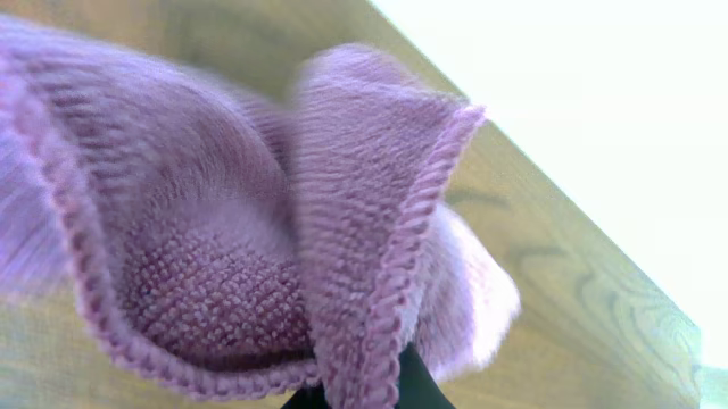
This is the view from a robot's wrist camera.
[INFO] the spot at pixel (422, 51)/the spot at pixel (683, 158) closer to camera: spot at pixel (422, 51)
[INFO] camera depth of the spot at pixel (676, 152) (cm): 34
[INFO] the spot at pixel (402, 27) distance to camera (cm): 27
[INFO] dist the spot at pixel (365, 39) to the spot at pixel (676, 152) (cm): 31
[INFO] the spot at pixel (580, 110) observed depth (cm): 32
